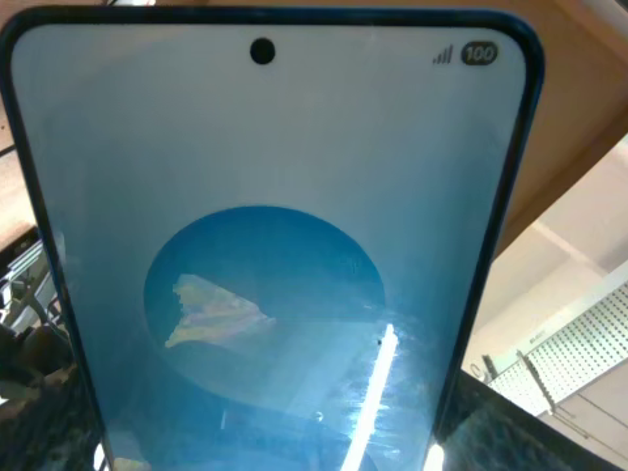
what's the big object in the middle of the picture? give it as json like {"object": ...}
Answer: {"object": "phone"}
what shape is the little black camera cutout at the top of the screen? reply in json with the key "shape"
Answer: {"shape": "circle"}
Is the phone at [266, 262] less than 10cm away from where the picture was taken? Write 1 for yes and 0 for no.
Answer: 1
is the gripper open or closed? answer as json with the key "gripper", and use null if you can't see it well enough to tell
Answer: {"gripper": null}
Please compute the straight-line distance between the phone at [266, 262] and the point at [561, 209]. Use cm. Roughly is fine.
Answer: 280cm
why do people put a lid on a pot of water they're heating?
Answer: so it boils faster
